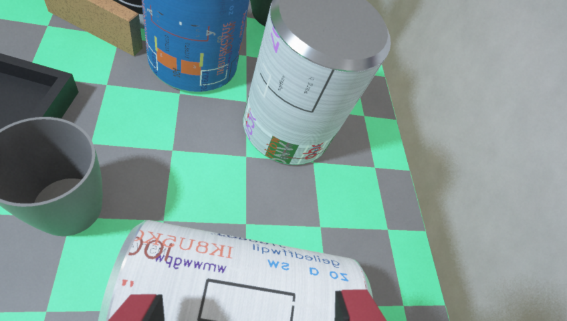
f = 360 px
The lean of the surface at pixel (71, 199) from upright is 2 degrees.
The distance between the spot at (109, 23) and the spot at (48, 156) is 12.5 cm.
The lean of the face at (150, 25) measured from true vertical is 0 degrees.
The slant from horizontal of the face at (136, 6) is 90 degrees.
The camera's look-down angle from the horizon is 56 degrees.
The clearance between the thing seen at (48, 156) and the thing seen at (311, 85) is 10.2 cm.
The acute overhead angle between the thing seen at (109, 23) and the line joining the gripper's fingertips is 25 degrees.
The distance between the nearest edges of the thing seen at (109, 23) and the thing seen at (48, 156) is 11.2 cm.
